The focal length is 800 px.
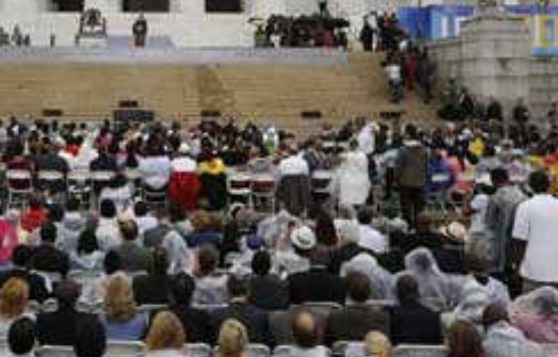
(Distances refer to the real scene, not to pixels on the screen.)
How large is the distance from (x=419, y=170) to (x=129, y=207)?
530 centimetres

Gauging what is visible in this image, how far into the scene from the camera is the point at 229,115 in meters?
24.5

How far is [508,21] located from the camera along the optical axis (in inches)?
994

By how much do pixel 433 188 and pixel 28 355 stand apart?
1206cm

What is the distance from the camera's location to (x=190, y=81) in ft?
87.6

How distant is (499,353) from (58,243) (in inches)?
218

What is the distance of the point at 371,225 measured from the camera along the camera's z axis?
11.1m

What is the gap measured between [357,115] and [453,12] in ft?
27.9

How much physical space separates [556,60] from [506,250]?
17990 mm

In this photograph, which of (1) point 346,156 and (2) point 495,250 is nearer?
(2) point 495,250

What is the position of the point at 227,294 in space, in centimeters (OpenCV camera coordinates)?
(-51, 108, 775)

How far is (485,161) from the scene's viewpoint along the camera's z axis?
17764mm

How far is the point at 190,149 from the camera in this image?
15.9 meters

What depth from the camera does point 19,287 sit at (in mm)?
6360

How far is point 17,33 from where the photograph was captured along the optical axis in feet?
112

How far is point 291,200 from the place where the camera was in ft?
48.1

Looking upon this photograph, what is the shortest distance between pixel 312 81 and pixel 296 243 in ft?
60.8

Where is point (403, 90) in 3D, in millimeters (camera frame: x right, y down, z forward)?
(4129, -3017, 27606)

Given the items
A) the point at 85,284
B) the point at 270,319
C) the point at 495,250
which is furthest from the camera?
the point at 495,250

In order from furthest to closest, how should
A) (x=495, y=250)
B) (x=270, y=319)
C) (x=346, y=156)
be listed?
(x=346, y=156)
(x=495, y=250)
(x=270, y=319)

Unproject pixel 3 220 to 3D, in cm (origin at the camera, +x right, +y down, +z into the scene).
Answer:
(-331, 53, 934)

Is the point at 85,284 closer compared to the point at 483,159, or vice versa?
the point at 85,284
